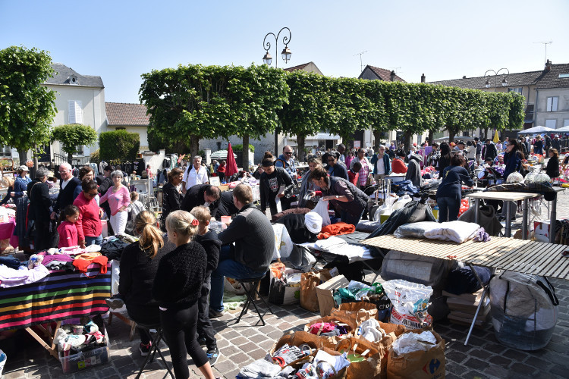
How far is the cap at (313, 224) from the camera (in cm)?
592.2
